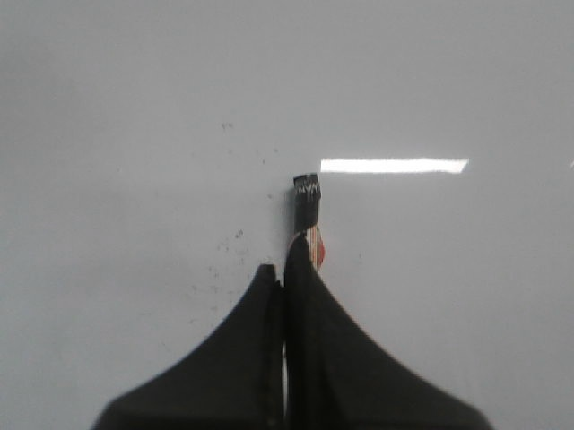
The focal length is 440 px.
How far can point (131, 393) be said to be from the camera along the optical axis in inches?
2.40

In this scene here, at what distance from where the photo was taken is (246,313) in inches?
3.73

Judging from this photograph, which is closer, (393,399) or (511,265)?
(393,399)

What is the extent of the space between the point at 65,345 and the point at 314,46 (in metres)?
0.322

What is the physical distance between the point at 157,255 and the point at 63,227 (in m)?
0.081

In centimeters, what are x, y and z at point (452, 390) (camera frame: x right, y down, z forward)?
(13.8, 16.3, 37.1)

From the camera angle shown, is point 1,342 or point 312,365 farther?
point 1,342

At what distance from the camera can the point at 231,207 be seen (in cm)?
36.5

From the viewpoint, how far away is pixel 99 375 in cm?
37.1

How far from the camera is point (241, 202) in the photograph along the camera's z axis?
14.35 inches

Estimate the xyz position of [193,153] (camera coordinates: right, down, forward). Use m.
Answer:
(-0.078, -0.034, 0.363)

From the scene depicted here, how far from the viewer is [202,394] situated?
6.1cm

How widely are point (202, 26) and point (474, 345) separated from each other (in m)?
0.345

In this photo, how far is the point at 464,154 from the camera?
36.1cm

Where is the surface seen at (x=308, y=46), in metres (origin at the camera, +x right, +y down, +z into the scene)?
(0.017, -0.121, 0.358)

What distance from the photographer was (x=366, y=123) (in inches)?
14.21

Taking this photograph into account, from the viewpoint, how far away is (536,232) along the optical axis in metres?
0.364

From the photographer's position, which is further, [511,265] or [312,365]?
[511,265]

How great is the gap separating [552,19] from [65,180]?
1.362 feet

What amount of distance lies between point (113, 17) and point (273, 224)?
0.693 feet

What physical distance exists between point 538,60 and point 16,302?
47.1 cm
